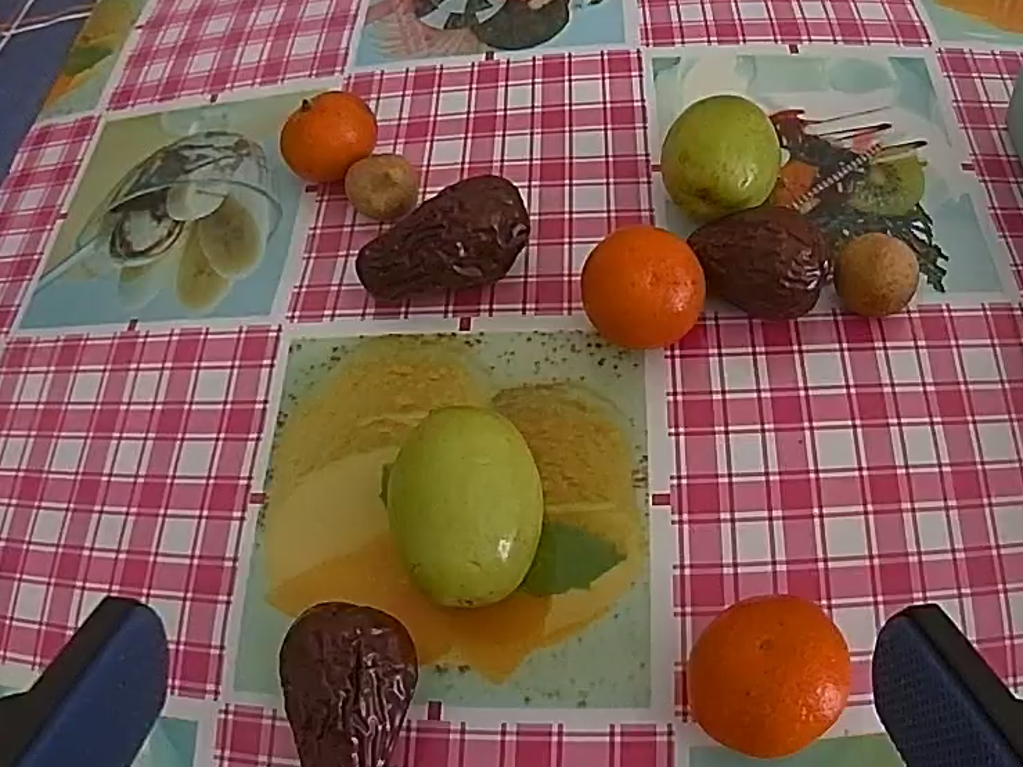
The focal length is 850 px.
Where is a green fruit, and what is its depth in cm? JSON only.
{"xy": [464, 494], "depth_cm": 20.4}
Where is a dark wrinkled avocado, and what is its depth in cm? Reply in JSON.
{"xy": [348, 663], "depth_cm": 18.7}
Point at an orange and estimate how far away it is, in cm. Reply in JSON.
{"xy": [771, 663], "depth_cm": 17.5}
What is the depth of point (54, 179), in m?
0.341
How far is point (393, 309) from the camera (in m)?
0.276
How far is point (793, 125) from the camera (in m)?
0.299
